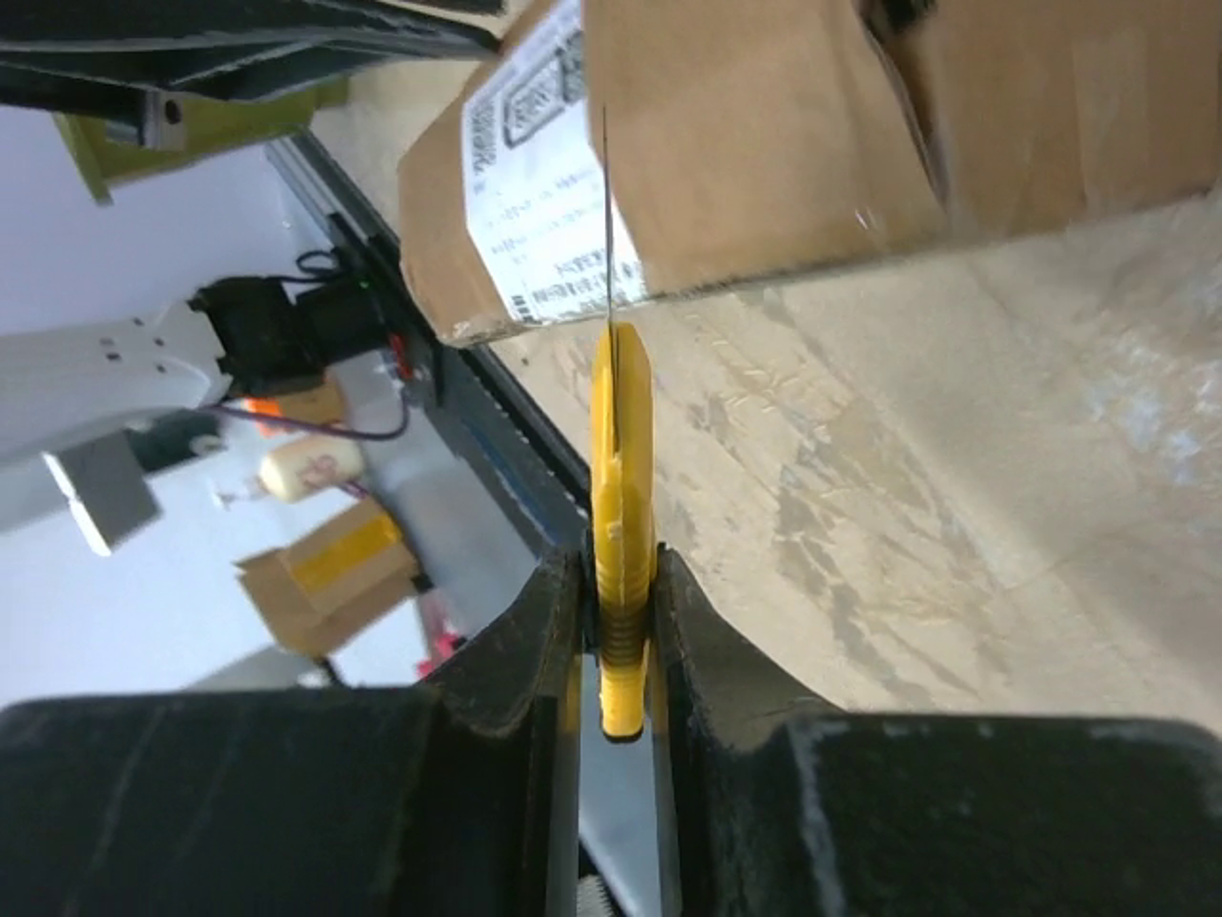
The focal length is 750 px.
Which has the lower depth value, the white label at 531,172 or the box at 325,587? The white label.
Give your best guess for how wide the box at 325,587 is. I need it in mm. 185 millimetres.
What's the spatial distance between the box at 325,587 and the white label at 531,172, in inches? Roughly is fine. 34 inches.
